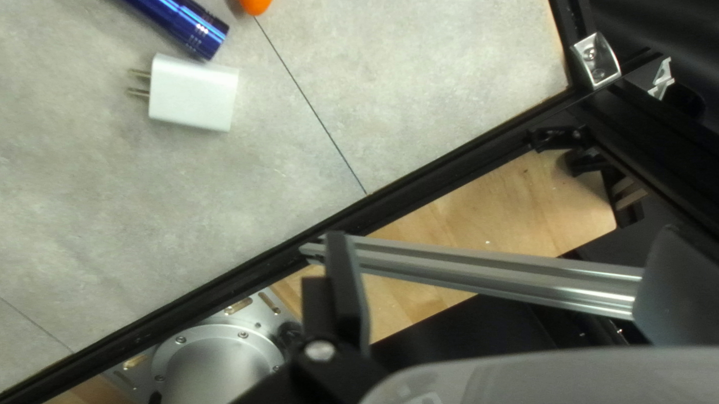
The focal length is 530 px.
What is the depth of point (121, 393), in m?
0.508
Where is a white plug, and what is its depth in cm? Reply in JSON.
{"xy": [190, 94], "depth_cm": 32.5}
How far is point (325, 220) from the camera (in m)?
0.415
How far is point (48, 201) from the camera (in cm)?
38.8
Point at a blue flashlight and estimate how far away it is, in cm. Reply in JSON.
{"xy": [200, 30], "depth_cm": 30.9}
